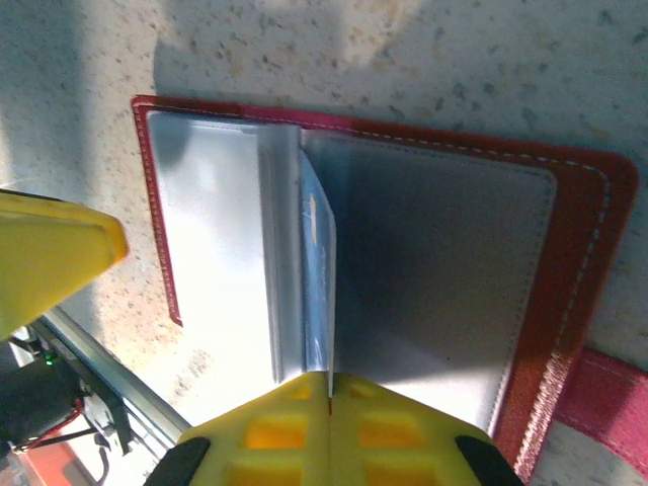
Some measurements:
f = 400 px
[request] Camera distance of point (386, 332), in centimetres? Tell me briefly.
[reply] Somewhere near 11.3 cm.
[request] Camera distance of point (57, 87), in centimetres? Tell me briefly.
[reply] Somewhere near 20.3 cm.
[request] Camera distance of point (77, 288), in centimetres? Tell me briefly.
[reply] Somewhere near 12.1 cm.
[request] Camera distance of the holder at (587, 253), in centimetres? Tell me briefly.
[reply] Somewhere near 7.6 cm.
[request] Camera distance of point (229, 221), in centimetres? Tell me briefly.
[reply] Somewhere near 12.5 cm.
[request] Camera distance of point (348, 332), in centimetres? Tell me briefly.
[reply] Somewhere near 12.3 cm.
